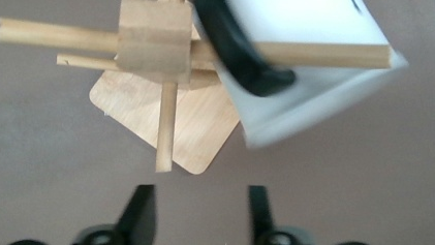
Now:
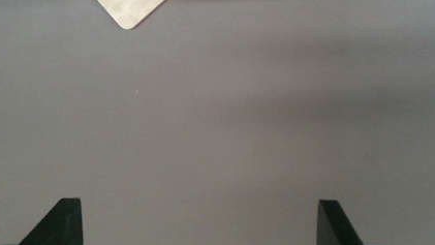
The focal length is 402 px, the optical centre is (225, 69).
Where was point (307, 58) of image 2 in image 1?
[412, 150]
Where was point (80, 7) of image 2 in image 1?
[134, 162]
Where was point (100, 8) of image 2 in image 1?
hidden
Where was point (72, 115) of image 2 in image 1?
out of view
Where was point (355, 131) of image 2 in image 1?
out of view
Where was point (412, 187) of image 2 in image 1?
out of view
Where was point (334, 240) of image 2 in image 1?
on the gripper
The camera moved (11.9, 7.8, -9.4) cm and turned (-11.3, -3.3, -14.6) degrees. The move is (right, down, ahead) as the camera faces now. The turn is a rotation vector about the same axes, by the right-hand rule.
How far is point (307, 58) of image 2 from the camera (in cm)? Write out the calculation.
Same point in image 1: (412, 150)
Lens distortion: small
Corrected for the turn = (412, 150) rotated by (11.3, 3.3, 14.6) degrees = (418, 118)
Shift in x = 418 - 307 = 111 px
Pixels from centre = 418 - 225 = 193 px
Depth = (focal length * move right - pixels from centre * move ahead) / shift = (402 * 11.9 - 193 * (-9.4)) / 111 = (4783.8 - (-1814.2)) / 111 = 6598 / 111 = 59.4 cm
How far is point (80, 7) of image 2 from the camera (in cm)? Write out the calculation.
Same point in image 1: (134, 162)
Lens distortion: small
Corrected for the turn = (134, 162) rotated by (11.3, 3.3, 14.6) degrees = (150, 59)
Shift in x = 150 - 80 = 70 px
Pixels from centre = 150 - 225 = -75 px
Depth = (focal length * move right - pixels from centre * move ahead) / shift = (402 * 11.9 - (-75) * (-9.4)) / 70 = (4783.8 - 705) / 70 = 4078.8 / 70 = 58.3 cm
